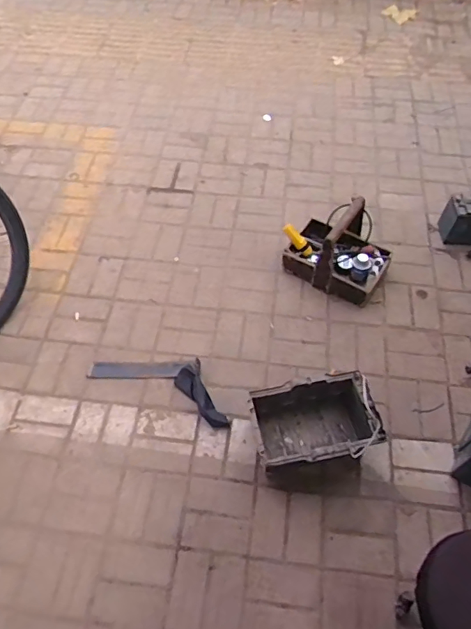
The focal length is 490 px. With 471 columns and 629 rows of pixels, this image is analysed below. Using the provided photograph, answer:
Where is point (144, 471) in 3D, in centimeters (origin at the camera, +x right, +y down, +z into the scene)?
(-26.8, 46.4, 144.0)

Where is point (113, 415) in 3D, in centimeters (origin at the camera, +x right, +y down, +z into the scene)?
(-37.9, 31.4, 152.2)

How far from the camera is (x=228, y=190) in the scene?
2.029 metres

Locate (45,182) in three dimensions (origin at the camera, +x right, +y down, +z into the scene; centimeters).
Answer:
(-79.7, -55.4, 204.9)

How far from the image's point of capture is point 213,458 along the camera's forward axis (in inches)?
57.20

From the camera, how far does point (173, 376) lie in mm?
1570

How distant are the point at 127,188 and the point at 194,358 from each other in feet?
2.808

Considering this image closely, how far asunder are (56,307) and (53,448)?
1.672 feet

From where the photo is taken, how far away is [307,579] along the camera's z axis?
1.279 m

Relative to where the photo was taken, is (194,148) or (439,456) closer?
(439,456)

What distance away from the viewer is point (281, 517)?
4.482 ft

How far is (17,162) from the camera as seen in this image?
7.099 ft

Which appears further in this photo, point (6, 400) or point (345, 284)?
point (345, 284)

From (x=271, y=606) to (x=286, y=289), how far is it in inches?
38.81

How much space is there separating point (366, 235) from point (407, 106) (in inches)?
35.26

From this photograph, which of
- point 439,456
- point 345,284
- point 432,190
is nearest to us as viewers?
point 439,456

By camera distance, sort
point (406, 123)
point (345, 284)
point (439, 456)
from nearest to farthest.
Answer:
point (439, 456)
point (345, 284)
point (406, 123)

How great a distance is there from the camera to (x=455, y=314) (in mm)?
1681

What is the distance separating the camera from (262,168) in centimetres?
208.9

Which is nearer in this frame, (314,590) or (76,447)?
(314,590)

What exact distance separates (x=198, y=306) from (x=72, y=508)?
754 mm

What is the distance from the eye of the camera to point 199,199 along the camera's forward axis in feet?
6.537

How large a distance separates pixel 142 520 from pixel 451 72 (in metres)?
2.410
